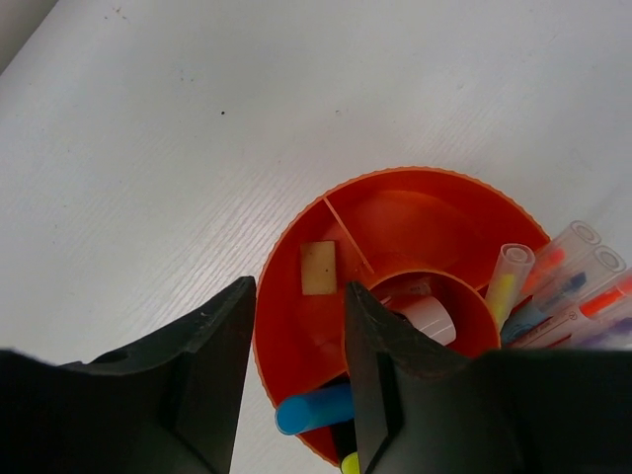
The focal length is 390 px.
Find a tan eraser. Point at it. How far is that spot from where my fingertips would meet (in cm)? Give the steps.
Where the fingertips would meet: at (297, 287), depth ≈ 14.9 cm
Tan eraser: at (318, 268), depth ≈ 23.6 cm
Forward = object depth − fingertip depth = 23.6 − 14.9 = 8.7 cm
Right of the fingertips ≈ 0.9 cm
Down from the fingertips ≈ -0.2 cm
Distance = √(forward² + right² + down²) = √(8.7² + 0.9² + (-0.2)²) = 8.7 cm
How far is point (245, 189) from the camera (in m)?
0.28
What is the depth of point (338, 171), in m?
0.27
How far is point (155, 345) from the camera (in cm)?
8.3
